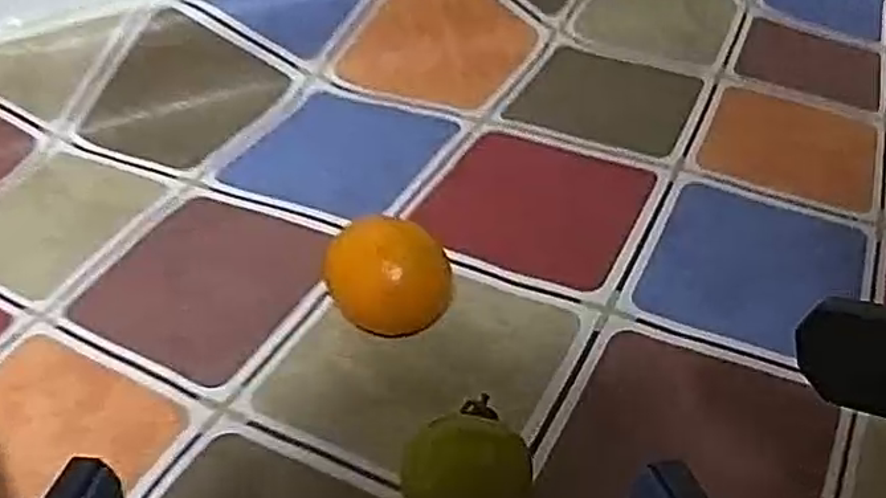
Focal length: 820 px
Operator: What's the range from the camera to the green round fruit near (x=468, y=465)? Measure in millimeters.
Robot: ~166 millimeters.
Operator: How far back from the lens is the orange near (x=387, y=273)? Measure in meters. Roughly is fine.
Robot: ~0.21 meters.
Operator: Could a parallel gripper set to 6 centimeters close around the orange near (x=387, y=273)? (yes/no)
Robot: Yes.
